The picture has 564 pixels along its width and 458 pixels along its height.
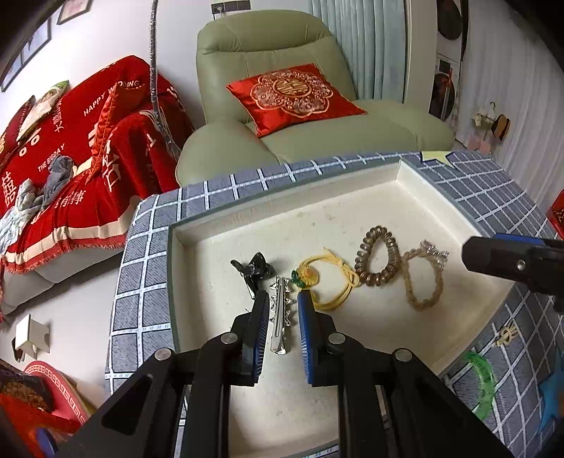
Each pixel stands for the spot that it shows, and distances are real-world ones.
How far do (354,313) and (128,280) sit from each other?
0.738ft

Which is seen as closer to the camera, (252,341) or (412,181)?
(252,341)

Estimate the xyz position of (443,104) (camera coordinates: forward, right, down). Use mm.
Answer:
(1003, 1129, -969)

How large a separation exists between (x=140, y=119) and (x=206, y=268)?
0.64 m

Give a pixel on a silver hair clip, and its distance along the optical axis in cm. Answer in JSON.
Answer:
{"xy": [280, 317], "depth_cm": 15.3}

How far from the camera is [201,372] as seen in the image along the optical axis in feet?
0.19

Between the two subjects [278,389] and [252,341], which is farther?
[278,389]

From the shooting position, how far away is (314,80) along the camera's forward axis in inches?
27.24

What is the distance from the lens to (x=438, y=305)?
149mm

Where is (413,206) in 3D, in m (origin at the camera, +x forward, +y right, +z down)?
(0.230, 0.157, -0.042)

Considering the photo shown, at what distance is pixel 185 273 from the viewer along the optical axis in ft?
0.62

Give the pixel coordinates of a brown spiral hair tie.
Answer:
(377, 261)

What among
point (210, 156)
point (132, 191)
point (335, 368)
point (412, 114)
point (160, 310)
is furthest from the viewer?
point (412, 114)

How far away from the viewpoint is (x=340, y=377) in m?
0.06

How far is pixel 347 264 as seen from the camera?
186 mm

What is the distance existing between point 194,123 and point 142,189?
893mm

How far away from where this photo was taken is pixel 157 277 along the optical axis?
0.19 metres

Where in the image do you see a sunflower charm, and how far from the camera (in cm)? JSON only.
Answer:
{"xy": [308, 274], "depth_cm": 17.3}

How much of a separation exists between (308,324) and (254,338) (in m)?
0.03

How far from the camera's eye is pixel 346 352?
0.07 metres
